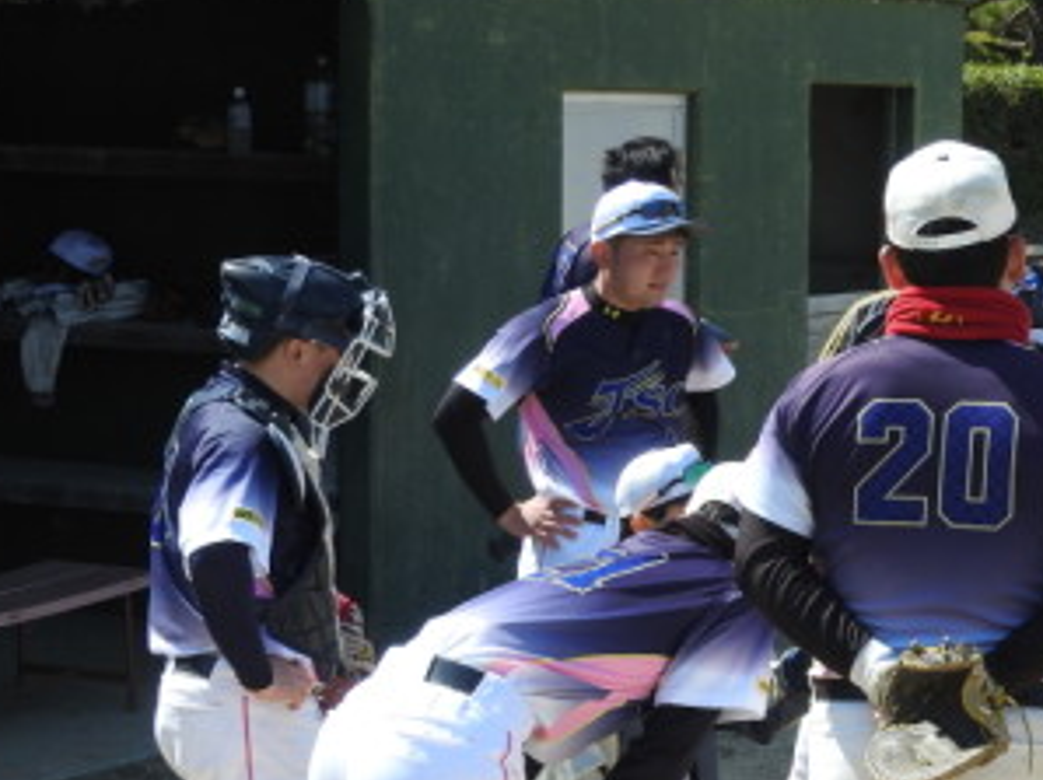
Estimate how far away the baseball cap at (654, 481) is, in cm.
690.0
